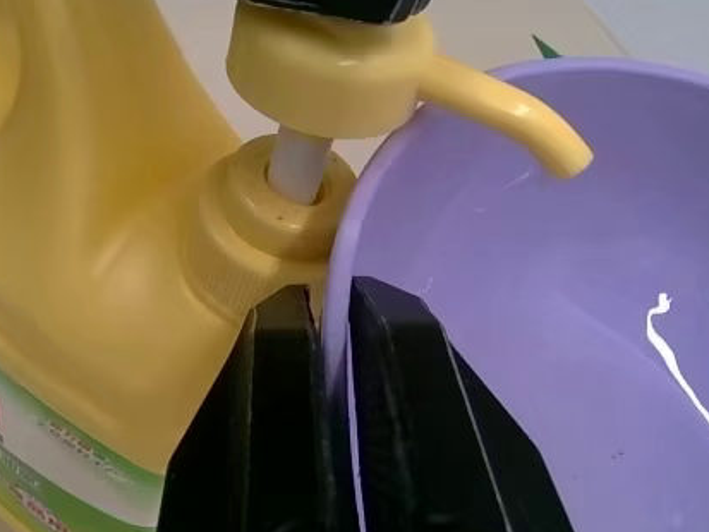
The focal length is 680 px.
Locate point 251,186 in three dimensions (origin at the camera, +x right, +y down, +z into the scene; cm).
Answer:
(-1.7, -1.3, 11.3)

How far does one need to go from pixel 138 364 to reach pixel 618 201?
3.94 inches

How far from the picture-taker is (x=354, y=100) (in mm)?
88

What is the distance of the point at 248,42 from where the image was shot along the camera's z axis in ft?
0.280

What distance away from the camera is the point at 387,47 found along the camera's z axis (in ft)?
0.283

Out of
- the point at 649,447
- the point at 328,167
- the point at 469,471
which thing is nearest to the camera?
the point at 469,471

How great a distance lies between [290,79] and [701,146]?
3.46 inches

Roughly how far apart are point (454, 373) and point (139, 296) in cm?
6.9

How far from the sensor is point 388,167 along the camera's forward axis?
3.97 inches

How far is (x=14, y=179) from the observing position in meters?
0.126

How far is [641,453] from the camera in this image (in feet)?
0.475

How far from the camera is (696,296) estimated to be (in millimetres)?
150

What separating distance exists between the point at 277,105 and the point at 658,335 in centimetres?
10.4

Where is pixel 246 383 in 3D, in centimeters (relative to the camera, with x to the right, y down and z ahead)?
(-1.1, 1.2, 7.1)

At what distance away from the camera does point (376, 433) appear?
7.2cm

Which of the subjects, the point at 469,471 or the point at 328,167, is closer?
the point at 469,471

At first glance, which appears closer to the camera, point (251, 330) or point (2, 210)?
point (251, 330)

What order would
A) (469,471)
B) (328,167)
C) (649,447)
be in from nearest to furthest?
(469,471), (328,167), (649,447)

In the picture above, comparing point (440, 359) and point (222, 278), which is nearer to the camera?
point (440, 359)

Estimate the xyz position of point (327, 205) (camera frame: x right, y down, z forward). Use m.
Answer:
(-0.005, -0.010, 0.111)

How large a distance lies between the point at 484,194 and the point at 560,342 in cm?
3.9

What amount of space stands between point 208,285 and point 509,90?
0.061 m

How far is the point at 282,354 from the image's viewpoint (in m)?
0.075
